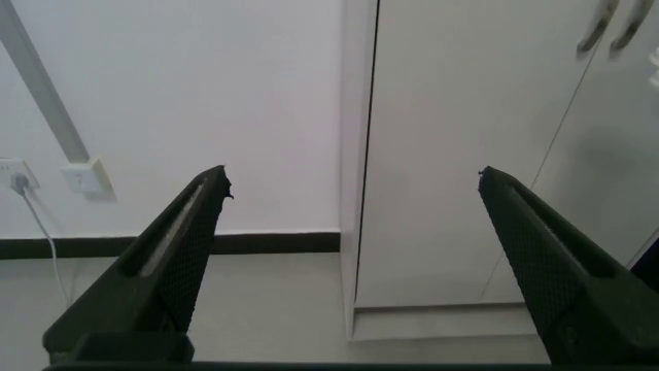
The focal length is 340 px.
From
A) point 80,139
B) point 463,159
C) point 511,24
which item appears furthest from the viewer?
point 80,139

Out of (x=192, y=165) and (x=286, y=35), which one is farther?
(x=192, y=165)

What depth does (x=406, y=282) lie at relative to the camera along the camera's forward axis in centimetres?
55.3

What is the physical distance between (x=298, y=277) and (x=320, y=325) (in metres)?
0.12

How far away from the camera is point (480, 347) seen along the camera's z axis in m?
0.68

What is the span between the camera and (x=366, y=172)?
16.04 inches

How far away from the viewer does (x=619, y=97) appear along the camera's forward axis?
0.37 metres

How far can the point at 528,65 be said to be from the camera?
34.0 centimetres

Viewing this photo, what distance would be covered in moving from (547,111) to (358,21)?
0.776 feet

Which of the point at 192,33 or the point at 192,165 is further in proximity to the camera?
the point at 192,165

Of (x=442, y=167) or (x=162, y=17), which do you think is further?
(x=162, y=17)

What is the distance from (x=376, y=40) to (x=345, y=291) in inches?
19.39

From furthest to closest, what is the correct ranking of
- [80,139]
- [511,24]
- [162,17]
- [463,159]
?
[80,139] → [162,17] → [463,159] → [511,24]

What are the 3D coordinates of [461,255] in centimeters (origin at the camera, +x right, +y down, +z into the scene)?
(21.2, 9.8, 51.6)

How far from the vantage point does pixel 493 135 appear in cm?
38.7

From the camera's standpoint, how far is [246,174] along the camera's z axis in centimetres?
69.3

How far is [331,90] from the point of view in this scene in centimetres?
59.8

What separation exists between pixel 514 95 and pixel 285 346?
23.24 inches

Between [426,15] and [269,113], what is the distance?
372 mm

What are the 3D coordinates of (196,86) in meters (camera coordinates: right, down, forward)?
(-0.228, -0.187, 0.583)

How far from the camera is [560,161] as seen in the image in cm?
41.5

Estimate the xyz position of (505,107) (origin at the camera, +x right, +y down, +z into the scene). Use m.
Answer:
(0.200, -0.094, 0.367)

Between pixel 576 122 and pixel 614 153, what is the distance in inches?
3.27
